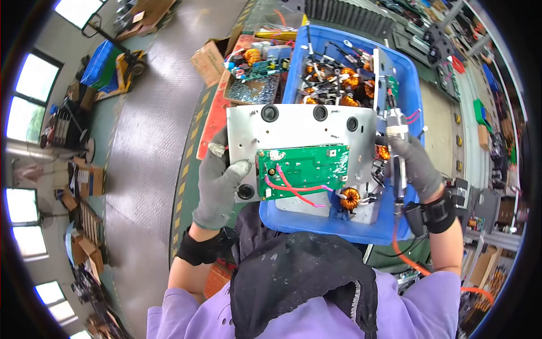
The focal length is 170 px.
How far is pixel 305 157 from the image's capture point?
10.19 inches

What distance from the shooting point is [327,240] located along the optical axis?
0.299m

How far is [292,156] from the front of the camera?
25.4 centimetres

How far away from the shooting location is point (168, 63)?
4.998ft

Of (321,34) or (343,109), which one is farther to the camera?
(321,34)

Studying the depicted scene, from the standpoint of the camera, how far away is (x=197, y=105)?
1.446 meters

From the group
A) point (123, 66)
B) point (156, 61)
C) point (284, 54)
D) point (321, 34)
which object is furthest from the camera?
point (156, 61)

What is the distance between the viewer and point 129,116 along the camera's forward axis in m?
1.531

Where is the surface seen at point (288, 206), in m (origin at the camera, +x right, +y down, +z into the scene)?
(0.063, 0.132, 0.544)

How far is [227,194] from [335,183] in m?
0.180

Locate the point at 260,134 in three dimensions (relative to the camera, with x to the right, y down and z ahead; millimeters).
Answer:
(-12, -44, 243)

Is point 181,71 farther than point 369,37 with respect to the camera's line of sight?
Yes

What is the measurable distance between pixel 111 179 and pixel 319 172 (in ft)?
8.869

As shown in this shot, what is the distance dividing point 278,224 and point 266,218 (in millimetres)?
31

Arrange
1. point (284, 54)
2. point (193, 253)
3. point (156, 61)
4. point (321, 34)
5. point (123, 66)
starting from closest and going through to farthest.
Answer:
1. point (193, 253)
2. point (321, 34)
3. point (284, 54)
4. point (123, 66)
5. point (156, 61)

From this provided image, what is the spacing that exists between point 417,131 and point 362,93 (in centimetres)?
23.0

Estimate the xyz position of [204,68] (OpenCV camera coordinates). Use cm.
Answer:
(-40.4, -60.7, 91.4)

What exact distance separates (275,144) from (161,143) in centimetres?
162.4

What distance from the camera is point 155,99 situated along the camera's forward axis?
1507mm

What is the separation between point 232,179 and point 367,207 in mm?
513

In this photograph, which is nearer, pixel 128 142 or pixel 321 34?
pixel 321 34

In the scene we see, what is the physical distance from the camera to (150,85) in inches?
61.39

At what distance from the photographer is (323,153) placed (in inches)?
10.35
